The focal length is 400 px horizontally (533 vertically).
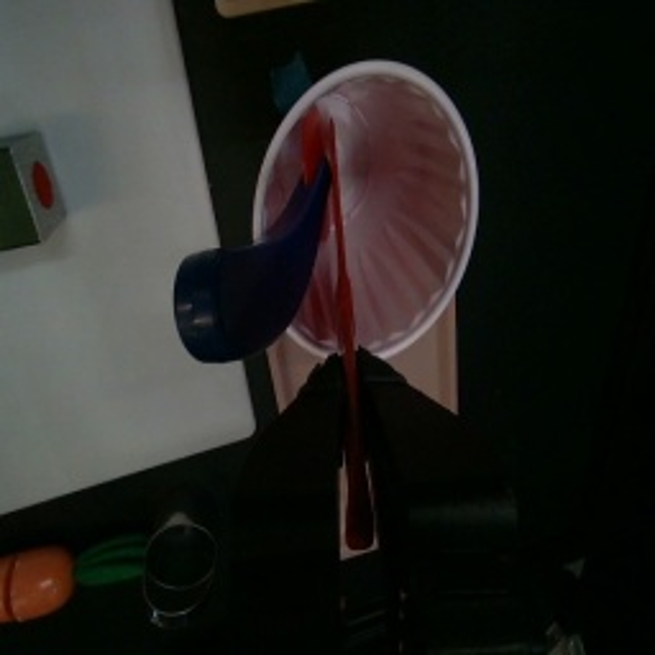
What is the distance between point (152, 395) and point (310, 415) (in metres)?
0.26

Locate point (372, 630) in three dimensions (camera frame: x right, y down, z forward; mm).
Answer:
(51, 274, 481)

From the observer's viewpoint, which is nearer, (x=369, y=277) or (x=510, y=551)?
(x=510, y=551)

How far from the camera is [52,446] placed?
12.28 inches

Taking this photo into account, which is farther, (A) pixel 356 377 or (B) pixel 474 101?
(B) pixel 474 101

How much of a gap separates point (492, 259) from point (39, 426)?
377mm

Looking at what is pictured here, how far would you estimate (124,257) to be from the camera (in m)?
0.27

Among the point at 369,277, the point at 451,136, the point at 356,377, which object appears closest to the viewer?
the point at 356,377

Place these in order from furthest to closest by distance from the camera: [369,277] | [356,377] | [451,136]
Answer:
[369,277]
[451,136]
[356,377]

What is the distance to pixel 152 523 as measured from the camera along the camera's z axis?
360 mm

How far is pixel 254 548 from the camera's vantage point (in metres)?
0.07

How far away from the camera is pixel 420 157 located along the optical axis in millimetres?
217

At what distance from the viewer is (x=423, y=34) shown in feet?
0.86

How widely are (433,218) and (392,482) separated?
155mm

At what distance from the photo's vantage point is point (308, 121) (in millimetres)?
171

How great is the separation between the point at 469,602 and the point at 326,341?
0.474ft

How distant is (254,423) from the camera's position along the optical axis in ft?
1.13

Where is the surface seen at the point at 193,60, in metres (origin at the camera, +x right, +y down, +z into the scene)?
(-0.083, -0.121, 0.240)

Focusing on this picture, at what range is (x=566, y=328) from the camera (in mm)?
388

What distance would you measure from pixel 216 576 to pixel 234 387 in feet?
0.57

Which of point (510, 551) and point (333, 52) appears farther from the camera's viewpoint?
point (333, 52)

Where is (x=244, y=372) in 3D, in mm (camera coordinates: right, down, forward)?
(-70, 27, 326)

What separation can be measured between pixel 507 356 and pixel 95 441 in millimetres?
369
